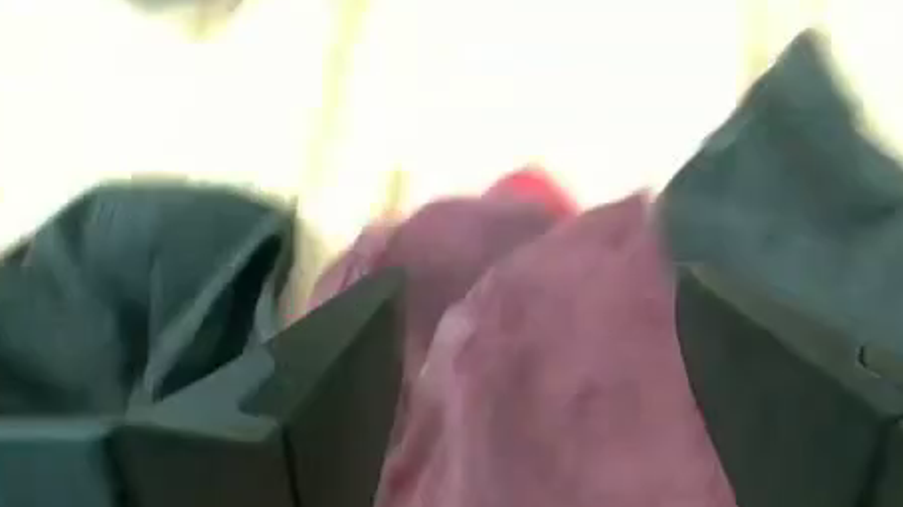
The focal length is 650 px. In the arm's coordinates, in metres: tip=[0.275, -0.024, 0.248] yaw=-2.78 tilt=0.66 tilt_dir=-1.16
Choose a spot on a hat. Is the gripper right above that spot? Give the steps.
Hat: at (522, 358)
Going straight down, the gripper lands at: (529, 350)
Error right in the image ≈ -0.003 m
Error up in the image ≈ -0.003 m
Image right, in the arm's axes = (cos(yaw), sin(yaw)) = (cos(-2.78), sin(-2.78)) = (-0.935, -0.354)
Image up, in the arm's axes = (-sin(yaw), cos(yaw)) = (0.354, -0.935)
Move = error right · image right + error up · image up = -0.003 · (-0.935, -0.354) + (-0.003) · (0.354, -0.935) = (0.002, 0.004) m
Target = tip + move = (0.275, -0.024) + (0.002, 0.004) = (0.277, -0.020) m
Length of the move = √(0.002² + 0.004²) = 0.004 m
Lined up (within 0.02 m)? 0.004 < 0.02, so yes
